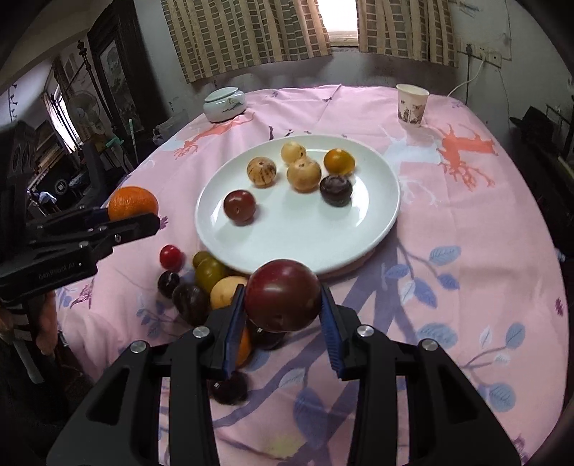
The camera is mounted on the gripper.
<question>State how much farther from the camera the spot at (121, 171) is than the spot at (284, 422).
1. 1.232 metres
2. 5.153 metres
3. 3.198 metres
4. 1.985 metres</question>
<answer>4. 1.985 metres</answer>
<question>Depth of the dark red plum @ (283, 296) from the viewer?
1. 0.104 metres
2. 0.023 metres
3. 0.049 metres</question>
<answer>1. 0.104 metres</answer>
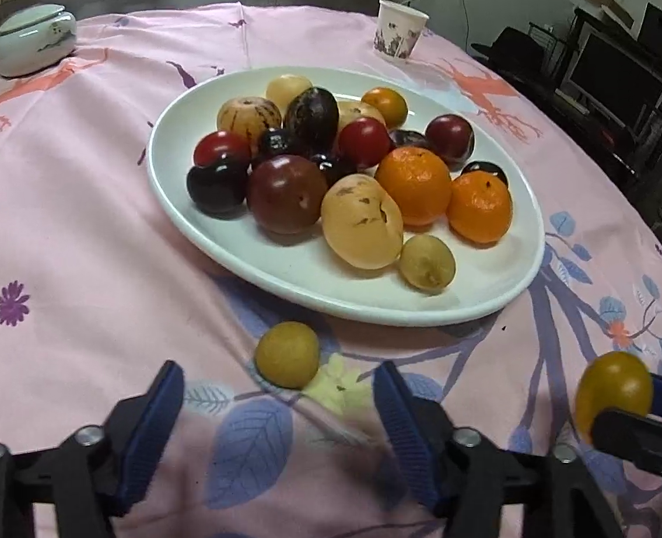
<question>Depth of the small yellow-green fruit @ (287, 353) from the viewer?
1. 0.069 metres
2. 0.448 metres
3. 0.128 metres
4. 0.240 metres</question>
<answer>3. 0.128 metres</answer>
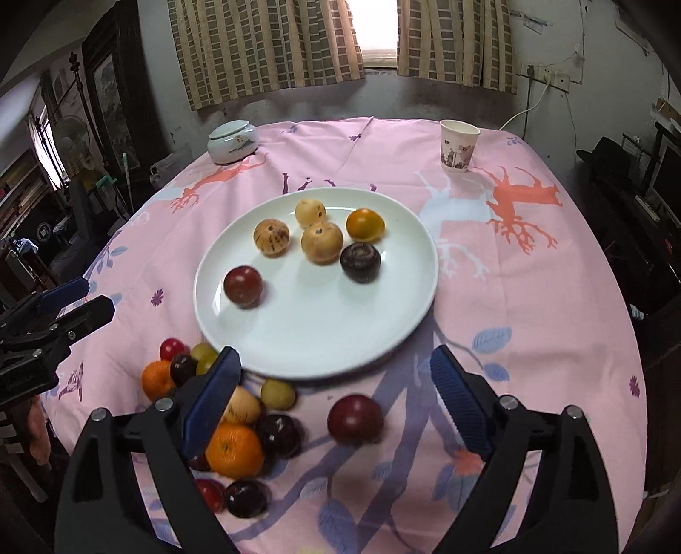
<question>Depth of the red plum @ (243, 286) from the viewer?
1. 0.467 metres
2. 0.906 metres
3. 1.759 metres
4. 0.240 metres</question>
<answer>4. 0.240 metres</answer>
